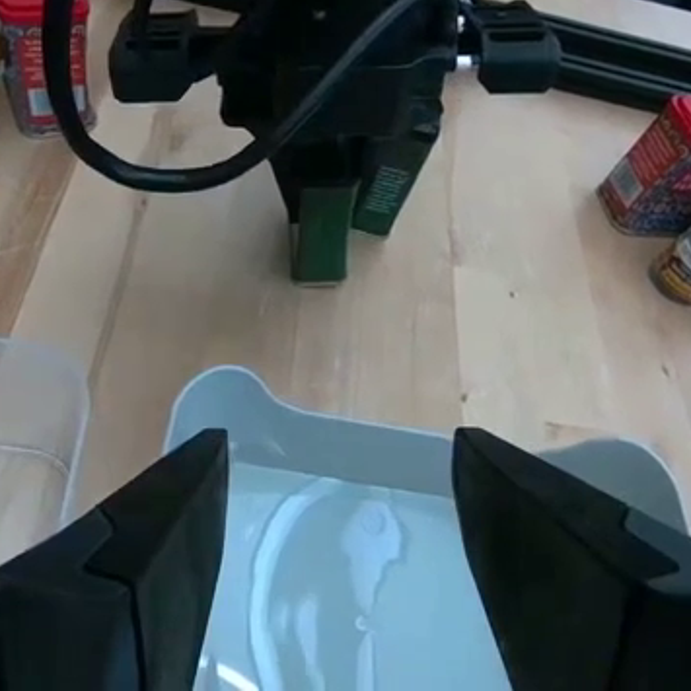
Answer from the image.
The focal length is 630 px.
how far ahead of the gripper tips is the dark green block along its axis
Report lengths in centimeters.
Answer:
22.7 cm
